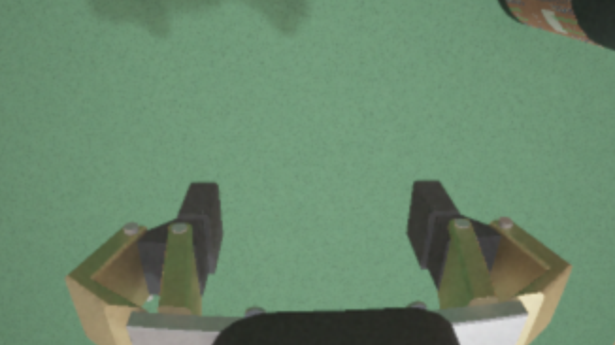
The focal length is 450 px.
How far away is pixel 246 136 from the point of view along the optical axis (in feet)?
1.01

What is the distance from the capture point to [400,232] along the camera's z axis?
0.34 metres

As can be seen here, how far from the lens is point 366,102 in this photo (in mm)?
300

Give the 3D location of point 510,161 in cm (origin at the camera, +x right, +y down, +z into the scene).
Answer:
(15.6, -0.7, 31.9)

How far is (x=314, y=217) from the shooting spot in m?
0.34

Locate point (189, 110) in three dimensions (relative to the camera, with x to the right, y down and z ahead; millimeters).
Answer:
(-82, -43, 300)

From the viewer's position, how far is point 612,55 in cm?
28.3

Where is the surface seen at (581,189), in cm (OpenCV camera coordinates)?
(23.5, 1.7, 33.2)

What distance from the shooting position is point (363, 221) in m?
0.34

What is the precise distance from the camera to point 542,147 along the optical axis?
0.32 metres

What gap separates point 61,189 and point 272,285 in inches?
7.60

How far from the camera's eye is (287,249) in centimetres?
34.9

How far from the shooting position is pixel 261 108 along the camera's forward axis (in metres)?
0.30
